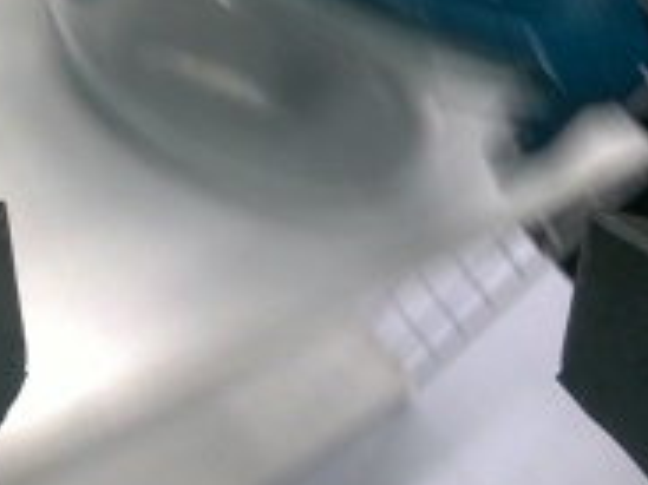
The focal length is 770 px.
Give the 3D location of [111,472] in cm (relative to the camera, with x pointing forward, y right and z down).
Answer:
(32.1, -9.2, 10.0)

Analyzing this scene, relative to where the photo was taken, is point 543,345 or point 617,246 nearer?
point 617,246

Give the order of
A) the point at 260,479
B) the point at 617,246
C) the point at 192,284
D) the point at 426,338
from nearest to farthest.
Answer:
1. the point at 617,246
2. the point at 260,479
3. the point at 192,284
4. the point at 426,338

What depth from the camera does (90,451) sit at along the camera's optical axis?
0.32m

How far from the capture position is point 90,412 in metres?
0.34

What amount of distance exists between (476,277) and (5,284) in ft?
1.61

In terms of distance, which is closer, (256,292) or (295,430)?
(295,430)

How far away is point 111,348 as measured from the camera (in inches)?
14.30

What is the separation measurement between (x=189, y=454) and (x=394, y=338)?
0.17 m

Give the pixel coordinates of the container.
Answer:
(327, 8)

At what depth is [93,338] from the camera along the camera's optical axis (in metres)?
0.36

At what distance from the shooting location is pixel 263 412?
0.38 m

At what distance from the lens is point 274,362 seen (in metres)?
0.41

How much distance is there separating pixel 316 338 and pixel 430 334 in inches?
3.89

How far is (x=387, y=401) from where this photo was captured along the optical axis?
16.93 inches

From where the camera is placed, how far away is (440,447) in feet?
1.45

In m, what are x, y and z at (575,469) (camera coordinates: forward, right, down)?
(0.484, 0.153, 0.140)

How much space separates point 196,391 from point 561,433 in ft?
0.83
